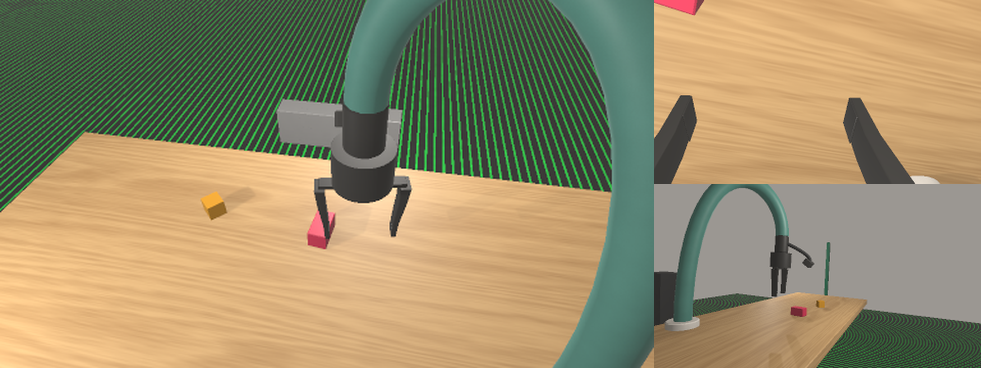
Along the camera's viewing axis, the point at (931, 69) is 10.5 in out.
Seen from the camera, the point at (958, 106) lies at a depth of 11.9 in.
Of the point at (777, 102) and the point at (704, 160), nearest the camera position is the point at (777, 102).
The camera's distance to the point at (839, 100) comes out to 10.8 in.
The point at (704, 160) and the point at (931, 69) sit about 10.6 in from each other.
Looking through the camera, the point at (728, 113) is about 10.4 in away.
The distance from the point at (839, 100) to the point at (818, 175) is 5.0 in.
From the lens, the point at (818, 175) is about 13.7 in away.
